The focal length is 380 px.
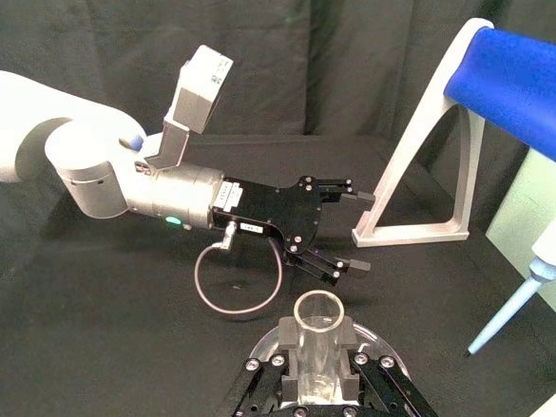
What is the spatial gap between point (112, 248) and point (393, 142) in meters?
0.582

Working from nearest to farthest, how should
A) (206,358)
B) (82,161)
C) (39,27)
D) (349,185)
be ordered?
(82,161), (206,358), (349,185), (39,27)

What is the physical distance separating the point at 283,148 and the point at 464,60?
40.9 centimetres

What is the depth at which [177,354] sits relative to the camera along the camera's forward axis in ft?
1.151

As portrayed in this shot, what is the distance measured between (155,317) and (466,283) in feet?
1.197

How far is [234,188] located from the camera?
35.3 centimetres

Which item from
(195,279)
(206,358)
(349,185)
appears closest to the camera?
(206,358)

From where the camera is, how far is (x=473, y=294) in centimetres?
44.0

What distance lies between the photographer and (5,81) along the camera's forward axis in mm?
358

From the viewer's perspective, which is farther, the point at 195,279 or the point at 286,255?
the point at 195,279

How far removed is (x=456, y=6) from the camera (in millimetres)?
658

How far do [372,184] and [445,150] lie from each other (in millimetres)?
307

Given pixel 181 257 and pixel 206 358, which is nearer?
pixel 206 358

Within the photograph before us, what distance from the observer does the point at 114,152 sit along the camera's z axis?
0.331m

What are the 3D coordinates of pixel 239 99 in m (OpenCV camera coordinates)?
(-0.075, -0.216, 0.741)

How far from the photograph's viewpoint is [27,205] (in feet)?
2.835

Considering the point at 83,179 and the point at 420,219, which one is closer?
the point at 83,179

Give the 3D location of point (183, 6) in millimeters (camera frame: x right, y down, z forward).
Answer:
(-160, -346, 637)

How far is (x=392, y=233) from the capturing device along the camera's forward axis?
51.0 centimetres

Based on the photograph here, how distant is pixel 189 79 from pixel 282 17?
19.64 inches

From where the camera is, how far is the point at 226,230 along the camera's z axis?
1.122 ft

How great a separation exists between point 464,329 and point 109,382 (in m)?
0.357

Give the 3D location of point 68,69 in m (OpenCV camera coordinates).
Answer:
(-0.385, -0.256, 0.692)
